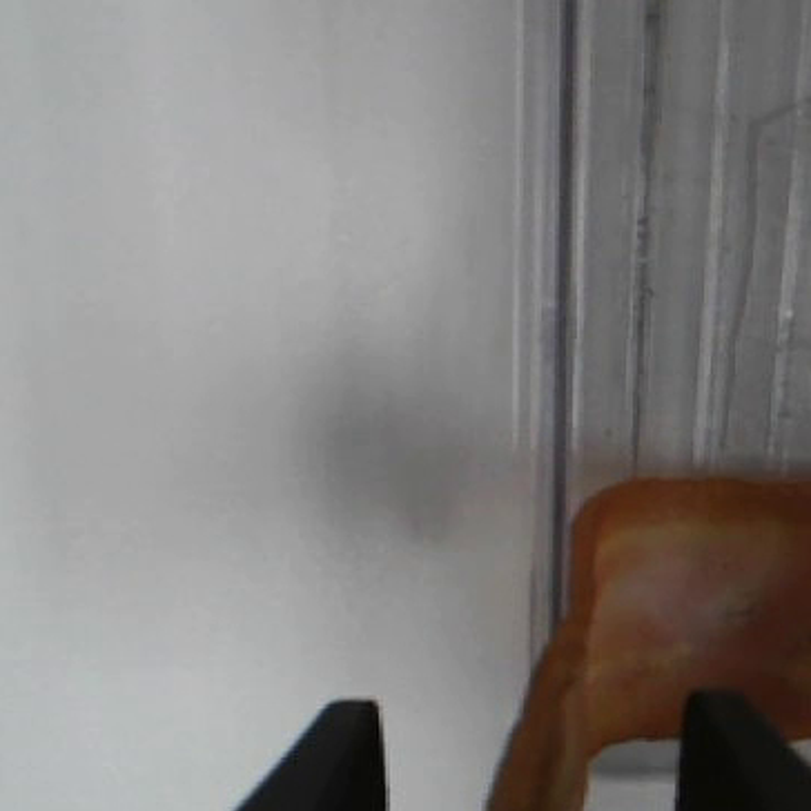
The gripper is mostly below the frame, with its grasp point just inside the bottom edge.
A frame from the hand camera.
Prompt: Is the gripper lined up with the smooth bacon strip seen at (765, 591) to within 20 millimeters?
1. No
2. Yes
Response: 1.

